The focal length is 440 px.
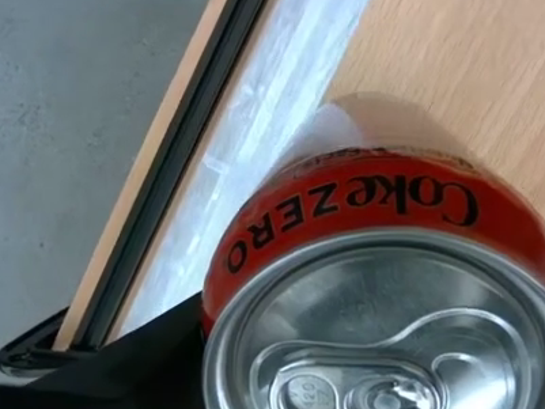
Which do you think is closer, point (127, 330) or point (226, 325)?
point (226, 325)

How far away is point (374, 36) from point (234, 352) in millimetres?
141

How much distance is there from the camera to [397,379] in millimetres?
65

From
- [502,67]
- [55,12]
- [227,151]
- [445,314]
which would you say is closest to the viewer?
[445,314]

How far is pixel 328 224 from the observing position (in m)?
0.064

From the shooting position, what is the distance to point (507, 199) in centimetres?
6.6

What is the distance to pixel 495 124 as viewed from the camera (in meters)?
0.167

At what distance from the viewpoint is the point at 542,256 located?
6.3 cm

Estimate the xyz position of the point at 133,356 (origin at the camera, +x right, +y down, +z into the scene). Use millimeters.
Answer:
(-21, 23, 68)

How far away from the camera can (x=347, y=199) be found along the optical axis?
66mm

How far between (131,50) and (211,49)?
946 mm

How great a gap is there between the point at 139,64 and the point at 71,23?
0.644ft

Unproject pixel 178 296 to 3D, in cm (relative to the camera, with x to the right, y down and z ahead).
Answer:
(-7.3, 7.3, 35.3)

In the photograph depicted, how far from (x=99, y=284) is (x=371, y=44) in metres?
0.267

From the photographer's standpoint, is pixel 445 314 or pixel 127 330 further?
pixel 127 330

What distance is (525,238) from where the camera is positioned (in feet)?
0.208

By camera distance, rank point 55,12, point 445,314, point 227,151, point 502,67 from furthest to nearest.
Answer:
point 55,12 > point 227,151 > point 502,67 > point 445,314

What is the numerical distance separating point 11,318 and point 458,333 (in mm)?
1475

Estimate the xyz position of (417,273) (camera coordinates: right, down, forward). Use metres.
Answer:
(0.021, 0.010, 0.062)

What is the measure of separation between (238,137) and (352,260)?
0.281 meters

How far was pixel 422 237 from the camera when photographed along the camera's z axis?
6.0cm

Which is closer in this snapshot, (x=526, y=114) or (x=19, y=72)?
(x=526, y=114)

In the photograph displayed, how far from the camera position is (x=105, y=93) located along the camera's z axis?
46.43 inches
